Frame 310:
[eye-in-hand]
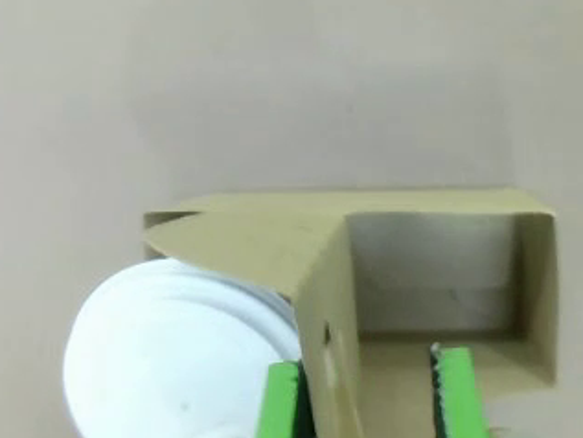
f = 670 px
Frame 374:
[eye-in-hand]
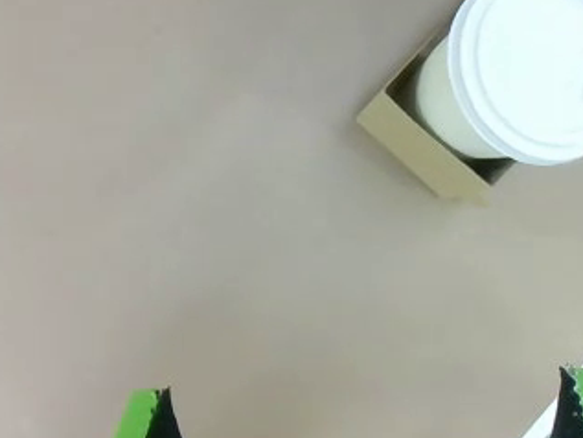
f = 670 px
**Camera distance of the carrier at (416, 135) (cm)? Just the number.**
40.3

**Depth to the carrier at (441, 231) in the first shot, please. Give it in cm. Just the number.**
35.9

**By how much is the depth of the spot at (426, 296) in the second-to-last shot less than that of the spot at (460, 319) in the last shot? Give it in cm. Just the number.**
8.9

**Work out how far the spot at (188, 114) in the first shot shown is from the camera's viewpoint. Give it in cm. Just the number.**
37.6

